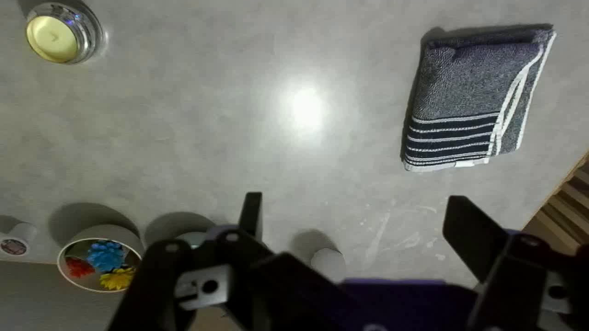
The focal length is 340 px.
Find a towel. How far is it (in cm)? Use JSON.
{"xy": [459, 88], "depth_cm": 55.7}
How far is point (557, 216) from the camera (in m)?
1.426
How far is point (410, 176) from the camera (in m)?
0.712
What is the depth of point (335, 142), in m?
0.640
